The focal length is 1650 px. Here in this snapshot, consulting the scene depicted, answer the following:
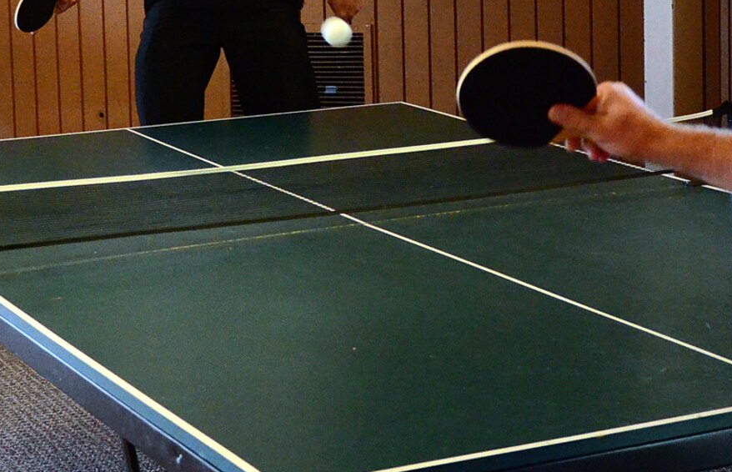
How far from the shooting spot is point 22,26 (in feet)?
13.9

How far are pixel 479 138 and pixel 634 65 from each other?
263cm

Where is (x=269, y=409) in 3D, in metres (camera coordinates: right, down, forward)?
(-0.11, 0.20, 1.95)

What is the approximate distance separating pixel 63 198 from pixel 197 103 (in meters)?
1.61

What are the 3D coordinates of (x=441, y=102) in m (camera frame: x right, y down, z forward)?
(0.31, -0.55, 6.80)

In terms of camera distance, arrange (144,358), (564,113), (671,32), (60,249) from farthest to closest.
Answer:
(671,32) > (60,249) > (144,358) > (564,113)

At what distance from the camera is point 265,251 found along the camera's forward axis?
277cm

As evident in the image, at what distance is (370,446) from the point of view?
1797mm

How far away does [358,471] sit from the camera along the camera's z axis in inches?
67.4

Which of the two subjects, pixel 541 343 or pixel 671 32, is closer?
pixel 541 343

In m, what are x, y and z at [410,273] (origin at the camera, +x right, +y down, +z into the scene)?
(0.07, 0.06, 2.60)

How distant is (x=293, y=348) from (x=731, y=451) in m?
0.62

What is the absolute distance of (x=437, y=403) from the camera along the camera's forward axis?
1.94 m

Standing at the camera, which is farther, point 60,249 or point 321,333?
point 60,249

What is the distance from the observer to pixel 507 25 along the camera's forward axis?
660cm

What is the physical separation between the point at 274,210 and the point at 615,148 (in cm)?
136

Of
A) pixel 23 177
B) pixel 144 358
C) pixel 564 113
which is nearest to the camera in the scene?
pixel 564 113

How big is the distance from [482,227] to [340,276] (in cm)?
43

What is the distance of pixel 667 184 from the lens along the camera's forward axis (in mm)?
3205

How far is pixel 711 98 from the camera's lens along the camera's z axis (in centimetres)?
605

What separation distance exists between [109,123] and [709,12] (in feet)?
8.92

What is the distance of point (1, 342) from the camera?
2438mm

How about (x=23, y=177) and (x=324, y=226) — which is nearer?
(x=324, y=226)
